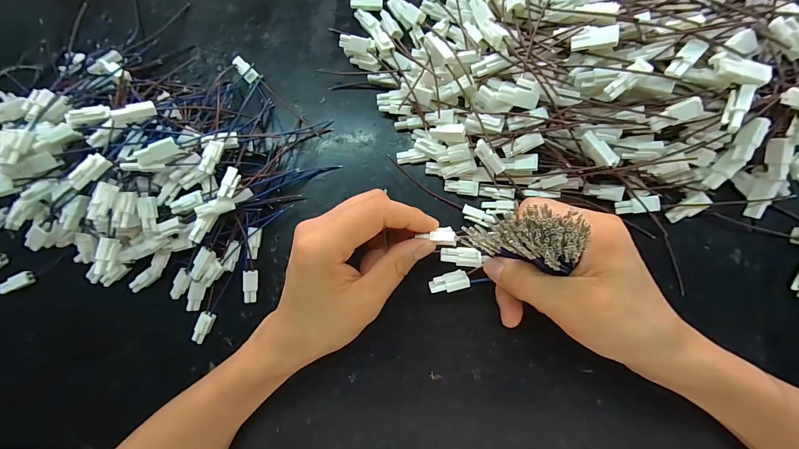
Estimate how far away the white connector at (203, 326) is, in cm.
28.2
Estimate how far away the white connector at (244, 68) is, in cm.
28.8
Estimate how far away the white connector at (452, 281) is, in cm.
22.3
